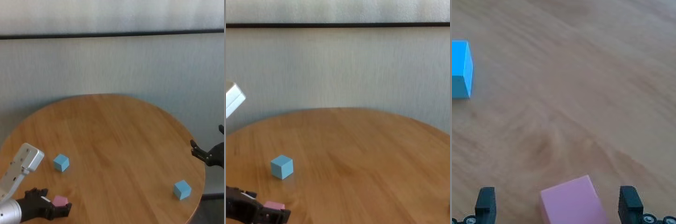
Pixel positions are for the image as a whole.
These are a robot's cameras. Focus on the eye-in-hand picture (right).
What is the distance between the camera and the point at (548, 62)? [centimetres] Roughly is fine.
=> 26
Which object has the greater depth, the point at (472, 96) or the point at (601, 211)?
=> point at (472, 96)
Camera distance of the point at (536, 161)? [centimetres] Roughly is fine.
=> 22
Can you tell how far the pink block located at (573, 210) is from the camera? [centimetres] Roughly is fine.
=> 17
How far away does the point at (636, 201) sit from the point where this was shot? [centimetres] Roughly is fine.
=> 16
